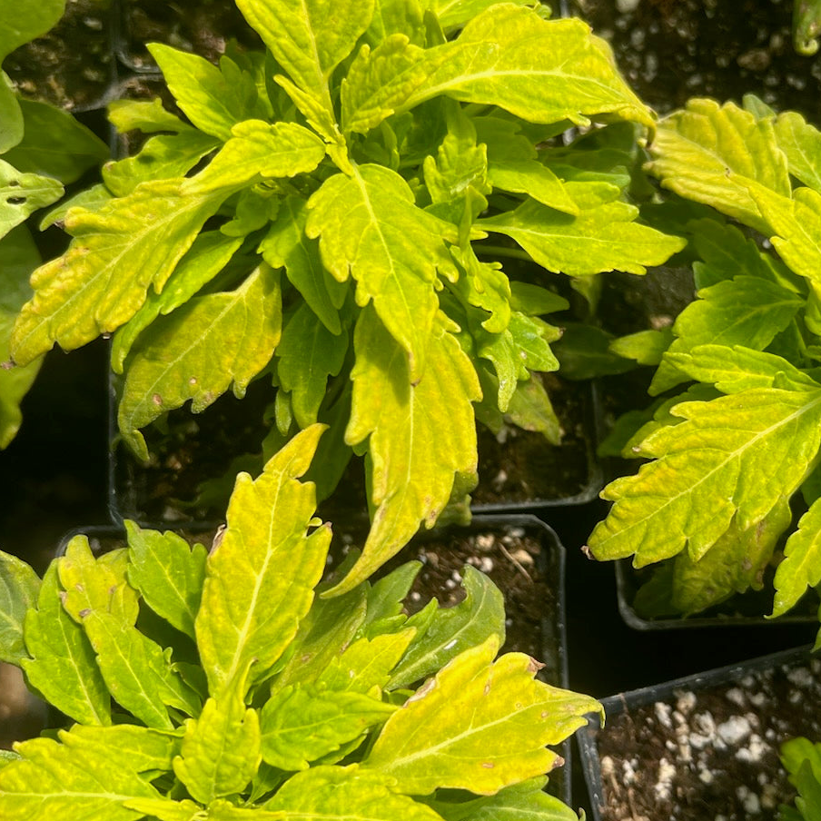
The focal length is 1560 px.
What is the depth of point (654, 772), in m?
0.301
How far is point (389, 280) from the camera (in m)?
0.225
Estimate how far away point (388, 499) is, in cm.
23.2
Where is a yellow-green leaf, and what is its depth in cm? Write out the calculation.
Position in the image: (497, 73)
Opposite edges: (345, 82), (616, 70)
Size in pixels = √((616 - 345)² + (82 - 70)²) = 271 px
Actual size ≈ 4.2 cm
Distance from the camera = focal length × actual size / size in pixels = 1560 × 4.2 / 271 = 24.2 cm
